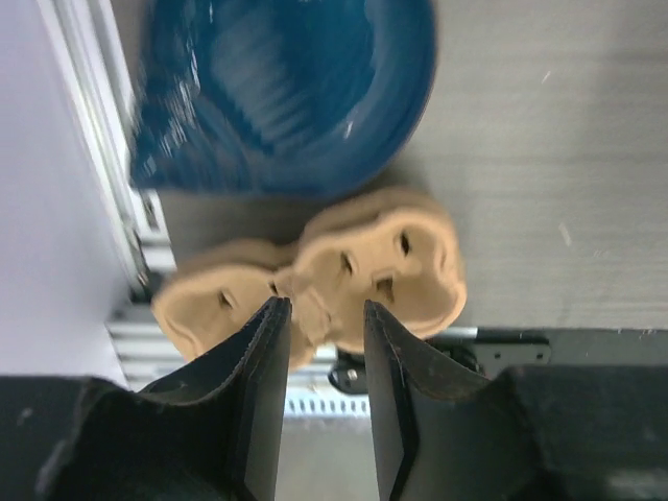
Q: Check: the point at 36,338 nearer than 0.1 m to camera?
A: no
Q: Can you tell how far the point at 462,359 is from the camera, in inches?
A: 14.9 in
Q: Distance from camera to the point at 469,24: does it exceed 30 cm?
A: no
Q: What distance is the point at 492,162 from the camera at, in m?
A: 0.291 m
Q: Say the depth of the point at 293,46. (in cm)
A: 23.5 cm
